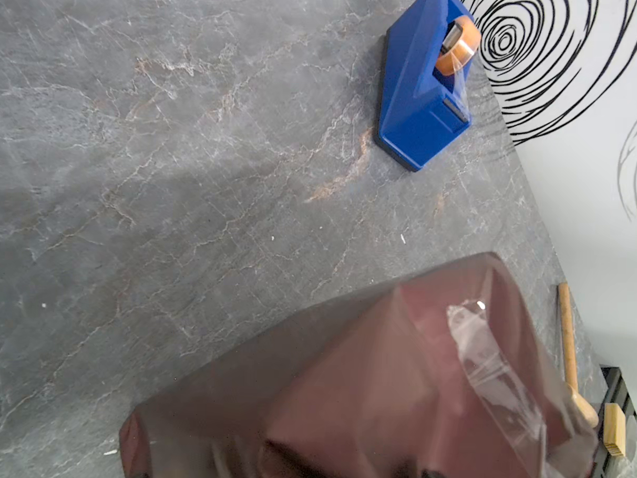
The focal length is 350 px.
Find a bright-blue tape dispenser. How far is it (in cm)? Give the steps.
Position in the image: (424, 85)
Edge pixels: (381, 70), (465, 79)
Size in the image = √((465 − 381)² + (79 − 70)²) = 84 px
True size ≈ 8.0 cm
Depth = focal length × true size ÷ size in the image = 350 × 8.0 ÷ 84 = 33.3 cm
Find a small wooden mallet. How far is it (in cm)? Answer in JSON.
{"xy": [569, 347], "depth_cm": 45.7}
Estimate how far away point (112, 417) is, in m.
0.171
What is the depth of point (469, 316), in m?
0.121
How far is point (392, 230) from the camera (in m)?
0.323
